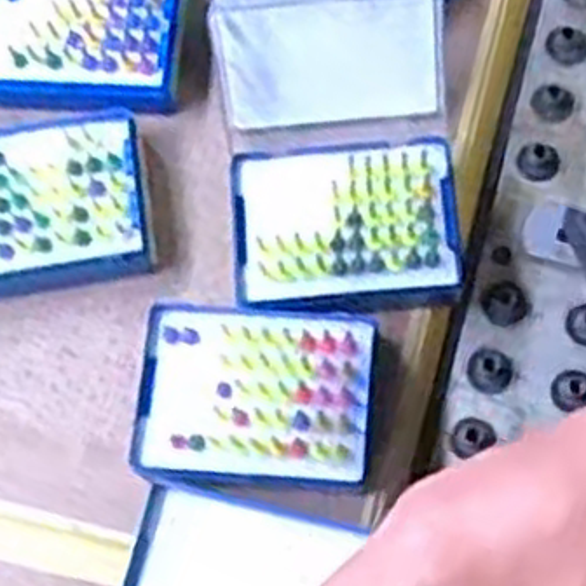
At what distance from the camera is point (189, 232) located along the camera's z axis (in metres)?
0.57

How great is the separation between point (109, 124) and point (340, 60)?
0.383 ft

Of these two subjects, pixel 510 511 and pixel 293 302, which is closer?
pixel 510 511

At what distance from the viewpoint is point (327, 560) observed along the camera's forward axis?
19.24 inches

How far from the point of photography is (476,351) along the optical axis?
55.1 centimetres

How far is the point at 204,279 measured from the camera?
55.8 cm

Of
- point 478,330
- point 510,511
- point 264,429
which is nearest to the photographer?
point 510,511

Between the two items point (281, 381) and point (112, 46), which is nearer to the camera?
point (281, 381)

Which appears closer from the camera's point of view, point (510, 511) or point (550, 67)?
point (510, 511)

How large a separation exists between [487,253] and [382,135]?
0.08 metres

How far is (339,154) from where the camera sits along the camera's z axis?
0.54 m

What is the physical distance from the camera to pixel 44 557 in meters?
0.53

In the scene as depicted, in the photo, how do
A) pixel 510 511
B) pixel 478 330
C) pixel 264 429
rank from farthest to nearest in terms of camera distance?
pixel 478 330
pixel 264 429
pixel 510 511

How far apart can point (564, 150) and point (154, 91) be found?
211 millimetres

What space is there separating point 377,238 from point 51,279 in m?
0.16

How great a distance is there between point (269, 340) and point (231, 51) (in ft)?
0.48

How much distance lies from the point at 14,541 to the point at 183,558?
8.6 centimetres

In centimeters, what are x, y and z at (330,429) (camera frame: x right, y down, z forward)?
(1.7, 6.1, 50.2)

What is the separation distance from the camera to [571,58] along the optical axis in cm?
59.6

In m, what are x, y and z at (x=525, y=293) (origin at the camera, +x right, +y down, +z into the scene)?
(0.115, 0.000, 0.557)

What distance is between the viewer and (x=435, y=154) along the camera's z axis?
21.29 inches

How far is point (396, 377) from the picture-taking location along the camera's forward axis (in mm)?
535

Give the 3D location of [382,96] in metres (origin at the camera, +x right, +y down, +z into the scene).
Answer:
(0.045, -0.098, 0.568)
